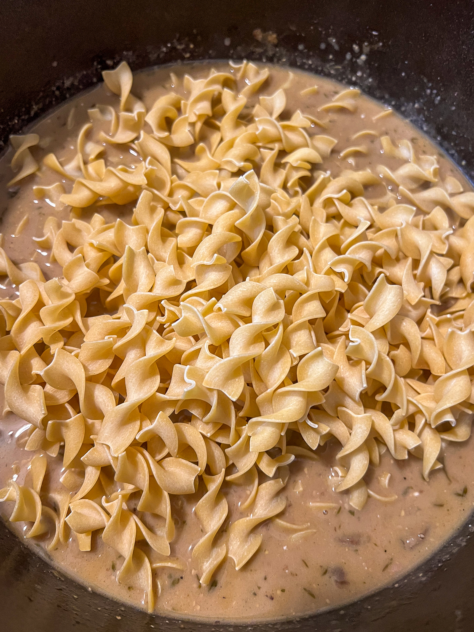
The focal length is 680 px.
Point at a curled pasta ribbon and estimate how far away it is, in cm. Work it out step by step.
Pixel: (211, 526)
Edge pixels: (204, 584), (217, 474)
Apparent size = √((217 - 204)² + (584 - 474)²) = 111 px
Real size ≈ 4.2 cm
Depth = focal length × real size / apparent size = 680 × 4.2 / 111 = 25.7 cm
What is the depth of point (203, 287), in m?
0.261
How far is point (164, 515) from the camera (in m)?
0.258
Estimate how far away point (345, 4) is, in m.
0.345
